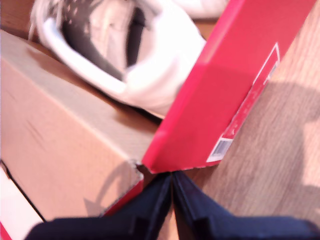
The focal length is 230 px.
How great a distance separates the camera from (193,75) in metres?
0.09

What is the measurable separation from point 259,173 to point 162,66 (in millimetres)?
116

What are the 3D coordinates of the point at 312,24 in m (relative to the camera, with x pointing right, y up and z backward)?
(0.112, 0.077, -0.173)

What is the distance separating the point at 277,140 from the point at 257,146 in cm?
1.6

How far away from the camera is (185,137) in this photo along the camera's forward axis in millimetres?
107

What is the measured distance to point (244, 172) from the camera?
0.605 ft

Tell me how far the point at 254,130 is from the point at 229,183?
0.05m

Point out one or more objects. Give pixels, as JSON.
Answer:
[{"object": "shoe", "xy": [125, 49]}]

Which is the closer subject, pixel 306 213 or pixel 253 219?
pixel 253 219

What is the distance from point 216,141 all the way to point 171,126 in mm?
63

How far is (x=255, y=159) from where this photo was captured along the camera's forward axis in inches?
7.15

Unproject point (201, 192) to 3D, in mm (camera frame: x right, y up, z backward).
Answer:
(15, -29, -97)

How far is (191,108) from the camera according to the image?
0.10 metres

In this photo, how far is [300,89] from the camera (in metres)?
0.17

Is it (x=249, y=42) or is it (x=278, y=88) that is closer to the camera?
(x=249, y=42)

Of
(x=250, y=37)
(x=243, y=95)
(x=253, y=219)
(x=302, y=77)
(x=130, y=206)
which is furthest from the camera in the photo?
(x=302, y=77)

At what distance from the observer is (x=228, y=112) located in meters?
0.14

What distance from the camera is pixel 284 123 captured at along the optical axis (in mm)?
175
